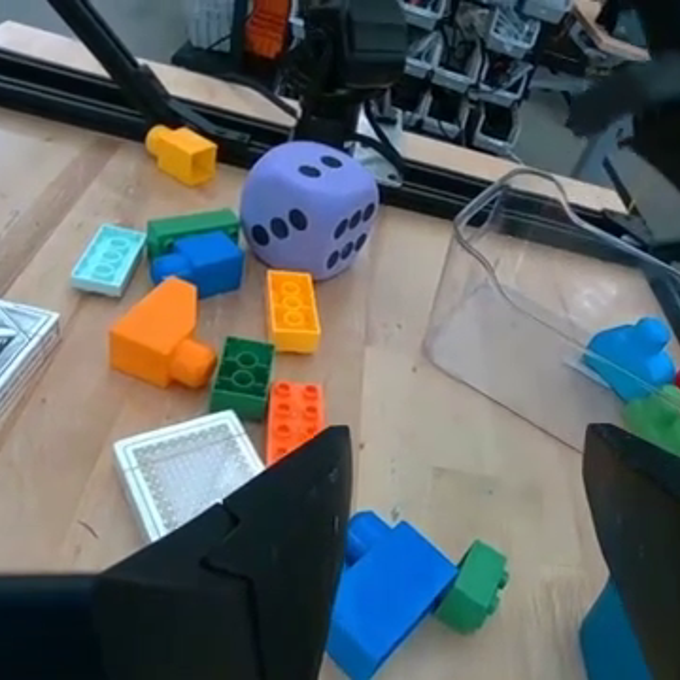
(1) Suppose the purple die at [310, 197] and the blue brick at [204, 261] swapped spots. In the image, which side of the blue brick at [204, 261] would the purple die at [310, 197] then be on: right or left?
Solution: left
(2) To keep a tool well away from the purple die at [310, 197], on which side of the blue brick at [204, 261] should it wait, right or left in the image?
Solution: left
